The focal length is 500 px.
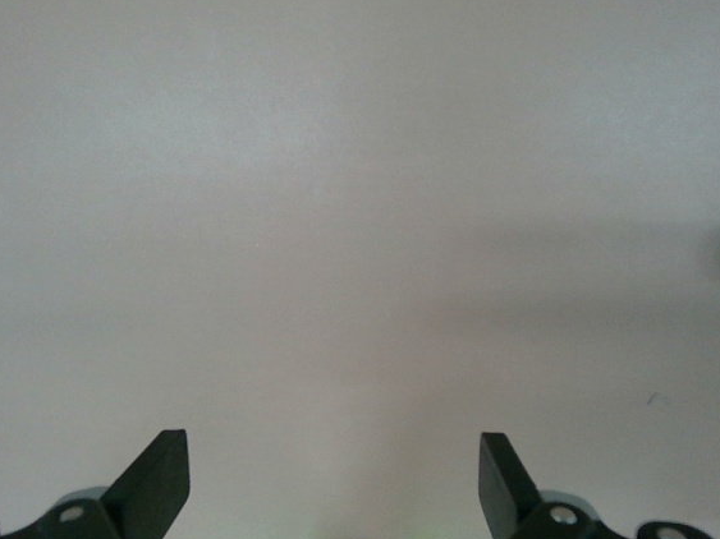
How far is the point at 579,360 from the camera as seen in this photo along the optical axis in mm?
611

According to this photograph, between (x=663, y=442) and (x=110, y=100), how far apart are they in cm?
80.1

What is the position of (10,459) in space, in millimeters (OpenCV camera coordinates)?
(-479, 261, 676)

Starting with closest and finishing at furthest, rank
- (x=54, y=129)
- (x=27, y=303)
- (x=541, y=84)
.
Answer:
(x=541, y=84)
(x=54, y=129)
(x=27, y=303)

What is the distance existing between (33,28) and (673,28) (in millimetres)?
715

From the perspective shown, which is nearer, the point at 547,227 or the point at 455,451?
the point at 547,227

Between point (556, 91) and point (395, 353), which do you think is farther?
point (395, 353)

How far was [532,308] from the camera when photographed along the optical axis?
601mm

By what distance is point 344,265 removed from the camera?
1.976 feet

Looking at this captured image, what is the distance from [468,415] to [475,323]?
123 millimetres

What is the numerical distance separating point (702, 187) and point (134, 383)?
736mm

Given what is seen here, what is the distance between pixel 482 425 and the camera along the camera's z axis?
0.632 meters

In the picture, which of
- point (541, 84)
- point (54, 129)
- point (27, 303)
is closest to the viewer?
point (541, 84)

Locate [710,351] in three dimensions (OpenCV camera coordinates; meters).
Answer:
(0.432, 0.102, 0.601)

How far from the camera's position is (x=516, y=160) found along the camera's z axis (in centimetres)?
56.9

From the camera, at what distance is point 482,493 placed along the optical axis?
0.478 feet

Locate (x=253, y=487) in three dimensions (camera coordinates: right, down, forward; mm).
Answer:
(-143, 295, 665)

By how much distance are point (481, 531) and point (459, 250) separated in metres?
0.386

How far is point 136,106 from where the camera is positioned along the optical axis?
22.78 inches

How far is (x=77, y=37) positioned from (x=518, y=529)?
0.667 metres

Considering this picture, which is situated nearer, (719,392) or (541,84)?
(541,84)

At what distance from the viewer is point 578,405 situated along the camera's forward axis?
62.2cm

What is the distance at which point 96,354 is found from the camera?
64.0 cm
